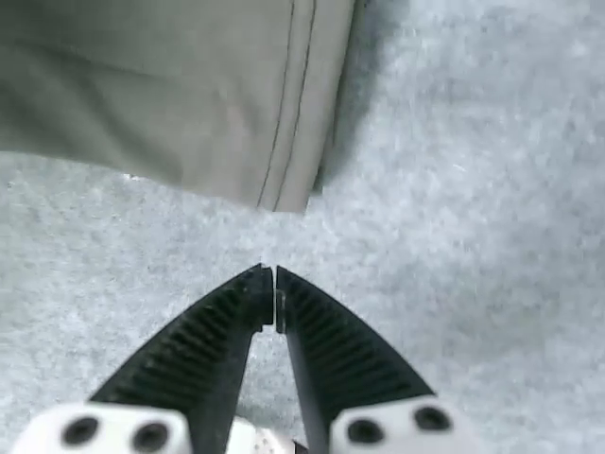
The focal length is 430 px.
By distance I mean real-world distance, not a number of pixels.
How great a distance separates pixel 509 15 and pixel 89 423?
165mm

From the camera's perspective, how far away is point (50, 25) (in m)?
0.158

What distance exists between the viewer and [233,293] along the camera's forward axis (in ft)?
0.391

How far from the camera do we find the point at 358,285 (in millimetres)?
211

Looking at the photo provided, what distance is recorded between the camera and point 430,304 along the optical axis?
0.699 ft

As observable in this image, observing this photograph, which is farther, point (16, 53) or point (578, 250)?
point (578, 250)

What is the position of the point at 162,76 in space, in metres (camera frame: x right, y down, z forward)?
(-0.052, -0.056, 0.165)

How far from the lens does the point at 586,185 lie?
174 millimetres

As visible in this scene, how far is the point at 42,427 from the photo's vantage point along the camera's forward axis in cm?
7.2

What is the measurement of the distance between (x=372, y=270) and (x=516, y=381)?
0.112 meters

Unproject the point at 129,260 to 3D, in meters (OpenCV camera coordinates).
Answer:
(-0.084, 0.019, 0.215)

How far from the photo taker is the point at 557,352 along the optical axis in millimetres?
224

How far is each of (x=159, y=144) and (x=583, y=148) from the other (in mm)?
169

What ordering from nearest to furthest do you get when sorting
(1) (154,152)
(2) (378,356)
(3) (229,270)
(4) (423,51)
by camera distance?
(2) (378,356) → (4) (423,51) → (1) (154,152) → (3) (229,270)

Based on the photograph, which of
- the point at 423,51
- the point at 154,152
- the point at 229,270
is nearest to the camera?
the point at 423,51

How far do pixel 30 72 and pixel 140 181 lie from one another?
0.058 metres

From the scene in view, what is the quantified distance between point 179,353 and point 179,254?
0.398ft

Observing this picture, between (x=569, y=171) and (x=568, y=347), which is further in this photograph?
(x=568, y=347)

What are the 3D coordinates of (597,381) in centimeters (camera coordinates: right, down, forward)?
(16.4, 8.7, 23.4)

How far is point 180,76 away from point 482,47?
0.362 feet

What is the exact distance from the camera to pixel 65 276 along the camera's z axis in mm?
223

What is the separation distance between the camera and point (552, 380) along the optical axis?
0.236m

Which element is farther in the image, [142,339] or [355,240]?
[142,339]
